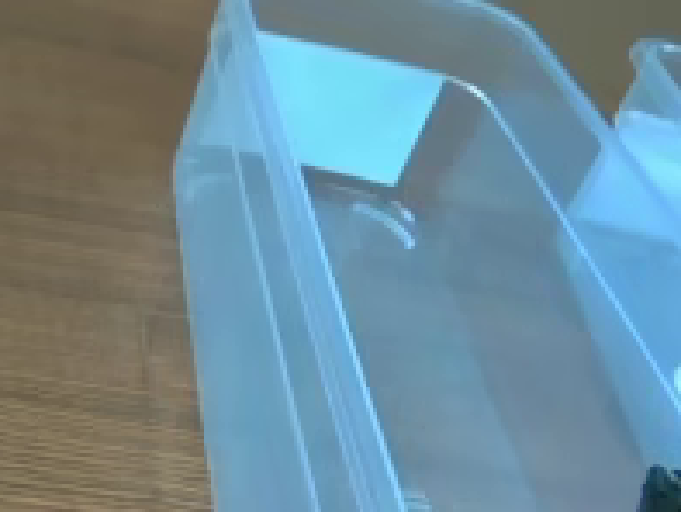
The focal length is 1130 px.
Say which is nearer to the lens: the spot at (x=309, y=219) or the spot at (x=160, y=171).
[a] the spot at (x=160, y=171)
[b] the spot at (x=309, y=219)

b

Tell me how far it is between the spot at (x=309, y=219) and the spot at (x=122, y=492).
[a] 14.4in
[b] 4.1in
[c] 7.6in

b

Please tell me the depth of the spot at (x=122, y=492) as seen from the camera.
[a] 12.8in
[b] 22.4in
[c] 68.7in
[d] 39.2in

a

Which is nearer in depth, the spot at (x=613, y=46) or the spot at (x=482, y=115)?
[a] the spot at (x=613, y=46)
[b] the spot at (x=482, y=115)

b

